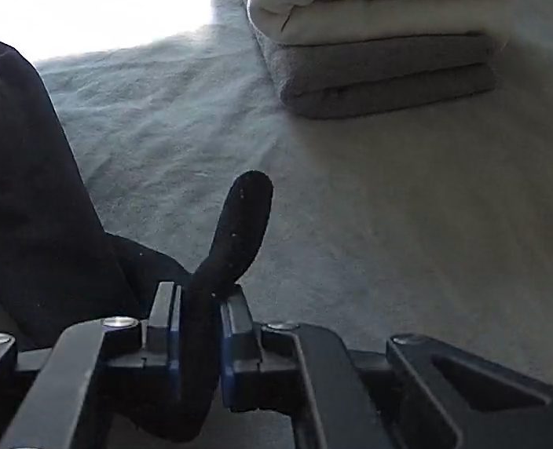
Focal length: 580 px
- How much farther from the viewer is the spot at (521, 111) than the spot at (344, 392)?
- ~274 millimetres
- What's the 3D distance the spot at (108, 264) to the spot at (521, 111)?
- ~271 millimetres
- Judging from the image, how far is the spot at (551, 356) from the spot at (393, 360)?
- ~174 millimetres
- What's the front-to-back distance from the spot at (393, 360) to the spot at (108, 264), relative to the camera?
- ~154 millimetres
